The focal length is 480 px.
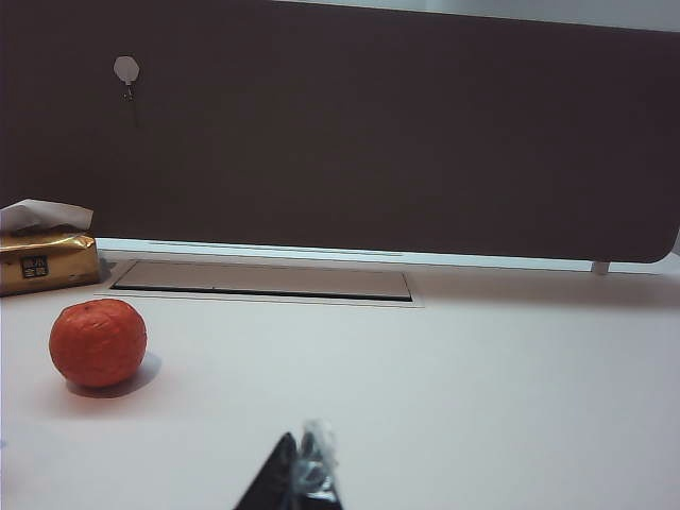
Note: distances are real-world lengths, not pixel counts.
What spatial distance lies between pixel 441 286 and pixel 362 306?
0.13 metres

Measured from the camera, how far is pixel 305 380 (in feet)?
1.42

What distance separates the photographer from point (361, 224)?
0.70 metres

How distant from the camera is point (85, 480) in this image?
31.6 centimetres

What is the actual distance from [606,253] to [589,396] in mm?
356

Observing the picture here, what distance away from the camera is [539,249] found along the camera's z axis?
0.72m

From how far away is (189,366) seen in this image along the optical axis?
445 millimetres

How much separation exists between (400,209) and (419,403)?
1.101 ft

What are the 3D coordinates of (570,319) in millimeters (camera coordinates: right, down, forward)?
(269, 79, 584)

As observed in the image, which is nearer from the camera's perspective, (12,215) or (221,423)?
(221,423)

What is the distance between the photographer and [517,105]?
638mm

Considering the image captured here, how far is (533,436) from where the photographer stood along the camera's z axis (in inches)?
15.04

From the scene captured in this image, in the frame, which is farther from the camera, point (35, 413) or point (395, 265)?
point (395, 265)

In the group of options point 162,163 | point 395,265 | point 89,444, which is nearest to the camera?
point 89,444

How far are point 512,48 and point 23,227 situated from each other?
63.4 cm

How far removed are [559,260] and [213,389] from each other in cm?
55.6

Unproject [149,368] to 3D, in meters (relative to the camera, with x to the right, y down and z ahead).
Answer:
(-0.178, 0.104, 0.439)

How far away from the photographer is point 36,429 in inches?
14.03

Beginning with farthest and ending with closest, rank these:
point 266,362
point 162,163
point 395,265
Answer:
point 395,265, point 162,163, point 266,362

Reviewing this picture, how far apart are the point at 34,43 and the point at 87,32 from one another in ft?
0.23

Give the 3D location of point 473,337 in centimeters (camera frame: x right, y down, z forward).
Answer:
(13.9, 9.1, 52.7)

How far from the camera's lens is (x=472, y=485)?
331mm

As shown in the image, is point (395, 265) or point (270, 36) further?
point (395, 265)
